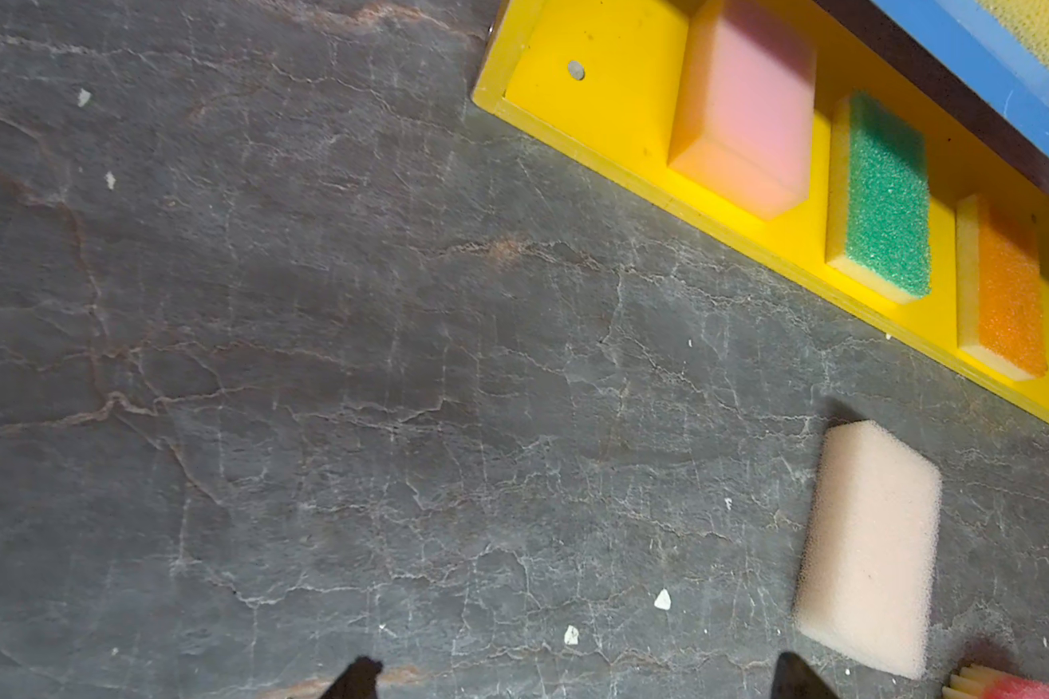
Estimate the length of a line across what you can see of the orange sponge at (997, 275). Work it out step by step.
True span ≈ 11.7 cm
Opposite edges: (993, 207), (1004, 375)
Span in the image = sqrt((1004 - 993)^2 + (375 - 207)^2) = 168 px
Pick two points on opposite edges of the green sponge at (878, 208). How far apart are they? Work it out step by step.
True span ≈ 12.0 cm
Opposite edges: (878, 104), (878, 293)
Span in the image = 293 - 104 = 189 px
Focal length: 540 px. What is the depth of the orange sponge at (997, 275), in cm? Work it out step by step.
Distance = focal length * true span / span in the image = 540 * 11.7 / 168 = 37.6 cm
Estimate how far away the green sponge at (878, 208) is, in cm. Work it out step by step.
Distance = focal length * true span / span in the image = 540 * 12.0 / 189 = 34.3 cm
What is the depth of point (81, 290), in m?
0.177
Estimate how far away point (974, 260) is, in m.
0.383
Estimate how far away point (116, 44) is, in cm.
19.5
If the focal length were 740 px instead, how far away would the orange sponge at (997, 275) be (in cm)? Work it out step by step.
Distance = focal length * true span / span in the image = 740 * 11.7 / 168 = 51.5 cm
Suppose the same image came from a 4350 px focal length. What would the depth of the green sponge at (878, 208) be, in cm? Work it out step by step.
Distance = focal length * true span / span in the image = 4350 * 12.0 / 189 = 276.2 cm
